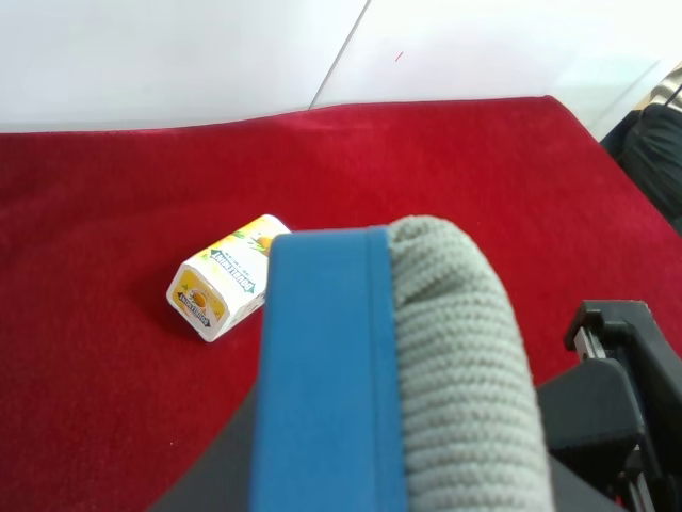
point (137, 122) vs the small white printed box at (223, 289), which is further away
point (137, 122)
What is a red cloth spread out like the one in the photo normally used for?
It is normally used to cover and protect a surface.
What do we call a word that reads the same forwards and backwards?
A palindrome
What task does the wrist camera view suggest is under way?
Reaching towards a small printed box
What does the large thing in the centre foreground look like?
It has a flat blue face next to a ribbed, pale grey part.
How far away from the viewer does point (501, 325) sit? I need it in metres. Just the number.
0.079
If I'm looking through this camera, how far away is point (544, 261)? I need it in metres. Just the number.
0.605
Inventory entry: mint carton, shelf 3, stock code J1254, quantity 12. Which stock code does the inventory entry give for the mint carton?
The stock code is J1254.
